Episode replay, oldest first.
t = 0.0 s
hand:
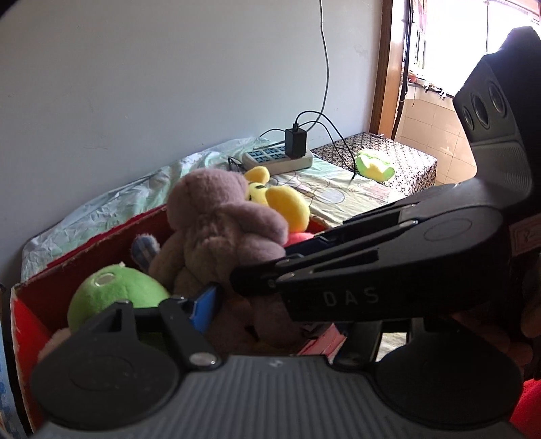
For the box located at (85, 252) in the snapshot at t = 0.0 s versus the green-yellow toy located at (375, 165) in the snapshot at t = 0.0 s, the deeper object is the green-yellow toy.
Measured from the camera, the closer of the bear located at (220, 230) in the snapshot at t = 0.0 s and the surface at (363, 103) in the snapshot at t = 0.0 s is the bear located at (220, 230) in the snapshot at t = 0.0 s.
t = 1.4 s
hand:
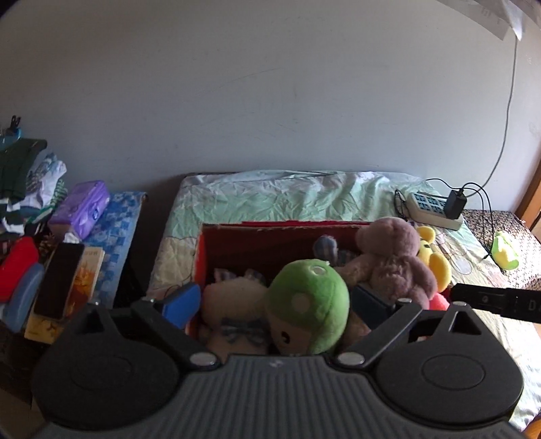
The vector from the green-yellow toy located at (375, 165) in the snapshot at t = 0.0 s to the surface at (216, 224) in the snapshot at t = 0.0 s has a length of 30.7 inches.
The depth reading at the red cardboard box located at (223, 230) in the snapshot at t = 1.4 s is 11.4 inches.
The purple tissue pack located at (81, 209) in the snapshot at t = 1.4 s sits 15.9 inches from the camera.
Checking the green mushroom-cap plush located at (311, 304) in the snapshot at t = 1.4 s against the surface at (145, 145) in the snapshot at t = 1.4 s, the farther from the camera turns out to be the surface at (145, 145) in the snapshot at t = 1.4 s.
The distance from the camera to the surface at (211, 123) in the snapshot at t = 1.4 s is 22.3 inches.
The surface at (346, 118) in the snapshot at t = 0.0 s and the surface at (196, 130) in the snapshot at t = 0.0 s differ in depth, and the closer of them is the surface at (196, 130) in the snapshot at t = 0.0 s.
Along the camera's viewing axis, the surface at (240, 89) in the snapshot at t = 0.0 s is 26.1 inches out.
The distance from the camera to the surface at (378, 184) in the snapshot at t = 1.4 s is 25.8 inches.
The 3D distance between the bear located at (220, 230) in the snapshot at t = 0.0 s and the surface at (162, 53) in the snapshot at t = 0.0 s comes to 21.5 inches.
